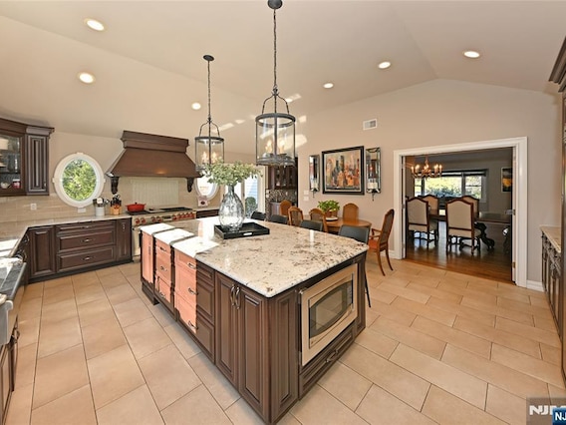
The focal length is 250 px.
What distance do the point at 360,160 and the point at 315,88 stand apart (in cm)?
166

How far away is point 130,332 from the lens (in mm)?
2433

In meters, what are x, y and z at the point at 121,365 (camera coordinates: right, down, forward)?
(-1.33, 1.25, 1.99)

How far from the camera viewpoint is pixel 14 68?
9.61ft

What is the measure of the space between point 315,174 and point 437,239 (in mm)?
3574

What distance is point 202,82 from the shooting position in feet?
13.5

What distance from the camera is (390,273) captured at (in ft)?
13.5

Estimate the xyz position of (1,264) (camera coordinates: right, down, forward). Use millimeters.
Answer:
(-2189, 406, 1838)

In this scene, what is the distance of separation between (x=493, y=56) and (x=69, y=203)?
6.49 m

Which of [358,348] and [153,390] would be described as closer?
[153,390]

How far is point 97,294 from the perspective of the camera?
3.25 m

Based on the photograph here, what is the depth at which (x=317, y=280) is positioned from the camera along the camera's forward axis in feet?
5.64

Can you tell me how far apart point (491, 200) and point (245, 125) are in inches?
340

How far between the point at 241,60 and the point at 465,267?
4817 mm

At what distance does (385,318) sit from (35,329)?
3637 mm

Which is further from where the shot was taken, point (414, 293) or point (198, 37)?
point (414, 293)

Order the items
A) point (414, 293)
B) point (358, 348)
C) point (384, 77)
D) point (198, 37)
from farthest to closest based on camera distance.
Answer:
point (384, 77)
point (414, 293)
point (198, 37)
point (358, 348)

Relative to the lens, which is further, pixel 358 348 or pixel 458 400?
pixel 358 348

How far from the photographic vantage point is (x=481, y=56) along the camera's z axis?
2888 mm

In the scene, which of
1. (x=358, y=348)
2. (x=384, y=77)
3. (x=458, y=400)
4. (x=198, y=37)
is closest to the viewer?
(x=458, y=400)

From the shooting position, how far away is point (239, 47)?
304cm

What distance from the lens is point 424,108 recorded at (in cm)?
436

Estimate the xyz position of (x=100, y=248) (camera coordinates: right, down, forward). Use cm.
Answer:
(-316, 63, 417)
